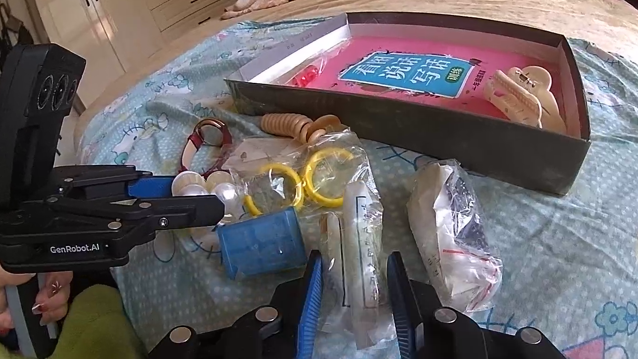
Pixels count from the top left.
(1) Is the 3.9 cm opening of the gripper too small for the blue case at column 265, row 244?
A. No
B. Yes
Solution: A
(2) To get the blue case at column 265, row 244 over to the box at column 445, row 119, would it have to go right or left in the image?
A. right
B. left
Solution: A
(3) Should the box at column 445, row 119 go down or up in the frame in order to reach the blue case at column 265, row 244?
A. down
B. up
Solution: A
